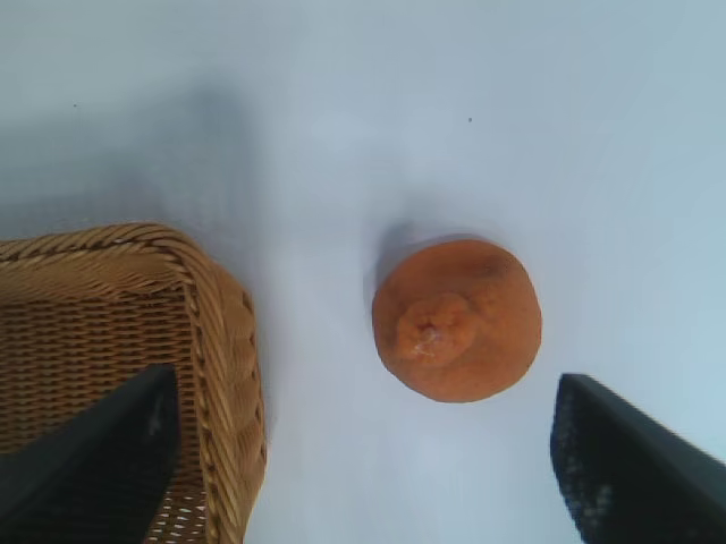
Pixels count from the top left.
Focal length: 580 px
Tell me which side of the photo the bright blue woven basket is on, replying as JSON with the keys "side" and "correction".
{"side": "left", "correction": "The woven basket is brown, not bright blue."}
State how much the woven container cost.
I can't tell its price from a photo.
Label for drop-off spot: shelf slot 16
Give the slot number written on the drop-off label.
Slot 16
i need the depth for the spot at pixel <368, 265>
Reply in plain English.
Relative to the camera, the spot at pixel <368, 265> sits at a depth of 33.3 centimeters.
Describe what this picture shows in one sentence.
A rounded orange object with a knob-like bump rests on a pale surface beside a brown woven basket, with dark gripper fingers blurred at the lower edges.
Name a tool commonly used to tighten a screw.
A screwdriver
